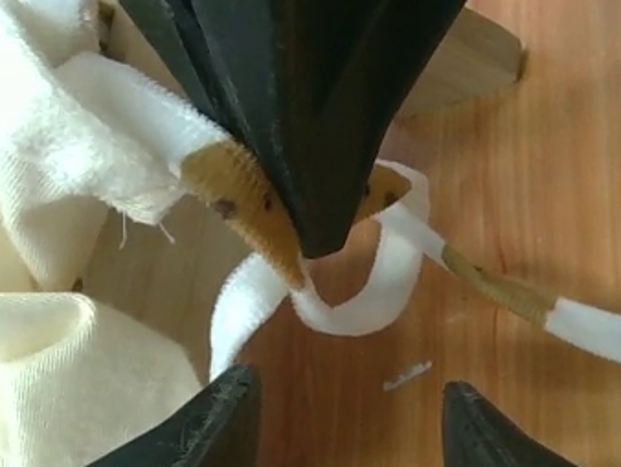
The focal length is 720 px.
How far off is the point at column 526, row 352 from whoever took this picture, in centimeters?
About 20.1 centimeters from the camera.

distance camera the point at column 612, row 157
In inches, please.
Approximately 7.6 inches.

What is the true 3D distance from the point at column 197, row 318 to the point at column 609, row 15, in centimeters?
Roughly 14.4 centimeters in a straight line.

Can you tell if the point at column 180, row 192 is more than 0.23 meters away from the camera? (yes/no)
no

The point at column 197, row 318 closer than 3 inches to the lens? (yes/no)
no

